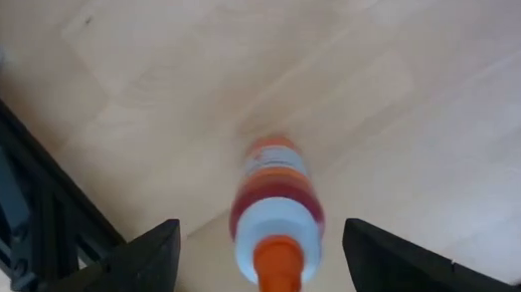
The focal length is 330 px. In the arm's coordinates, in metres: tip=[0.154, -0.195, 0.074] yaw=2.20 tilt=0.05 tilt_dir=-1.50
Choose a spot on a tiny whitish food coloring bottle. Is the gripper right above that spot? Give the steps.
Tiny whitish food coloring bottle: at (276, 212)
Where the gripper would land: (251, 222)
Offset right in the picture ≈ 0.009 m
Offset up in the picture ≈ 0.004 m
Picture right, in the arm's axes = (cos(yaw), sin(yaw)) = (cos(2.20), sin(2.20)) = (-0.589, 0.808)
Picture up, in the arm's axes = (-sin(yaw), cos(yaw)) = (-0.808, -0.589)
Move = offset right × picture right + offset up × picture up = 0.009 × (-0.589, 0.808) + 0.004 × (-0.808, -0.589) = (-0.009, 0.005) m
Goal = tip + move = (0.154, -0.195) + (-0.009, 0.005) = (0.145, -0.190) m
Length of the move = √((-0.009)² + 0.005²) = 0.010 m
Lined up (within 0.02 m)? 0.010 < 0.02, so yes
